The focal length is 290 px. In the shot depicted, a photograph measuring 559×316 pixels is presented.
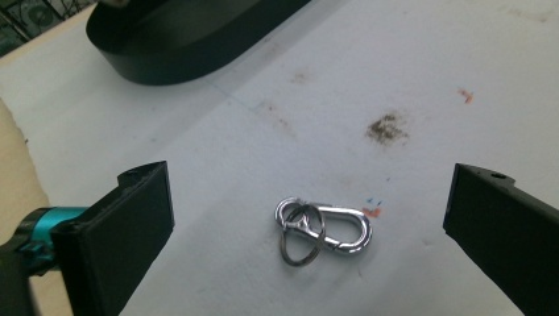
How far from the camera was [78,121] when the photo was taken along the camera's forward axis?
22.5 cm

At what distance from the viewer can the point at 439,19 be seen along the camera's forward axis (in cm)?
21.5

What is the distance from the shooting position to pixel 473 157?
0.154 m

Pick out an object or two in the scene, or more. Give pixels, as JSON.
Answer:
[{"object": "split ring", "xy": [319, 231]}]

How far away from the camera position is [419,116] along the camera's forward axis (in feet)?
0.570

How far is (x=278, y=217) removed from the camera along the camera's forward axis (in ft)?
0.492

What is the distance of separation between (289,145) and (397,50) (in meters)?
0.109

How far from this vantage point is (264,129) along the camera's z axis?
189mm

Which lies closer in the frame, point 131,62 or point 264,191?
point 264,191

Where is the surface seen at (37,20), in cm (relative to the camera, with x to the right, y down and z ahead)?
(-103.5, -58.8, 121.5)

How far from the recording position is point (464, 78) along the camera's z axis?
0.183 m

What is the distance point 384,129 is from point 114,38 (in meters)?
0.259

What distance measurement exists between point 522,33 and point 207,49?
22.0 centimetres

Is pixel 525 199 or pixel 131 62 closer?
pixel 525 199

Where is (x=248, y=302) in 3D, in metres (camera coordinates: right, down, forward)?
(-0.015, 0.069, 0.137)

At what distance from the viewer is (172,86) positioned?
228 mm

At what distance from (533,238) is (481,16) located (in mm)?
210

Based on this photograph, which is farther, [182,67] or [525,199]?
[182,67]
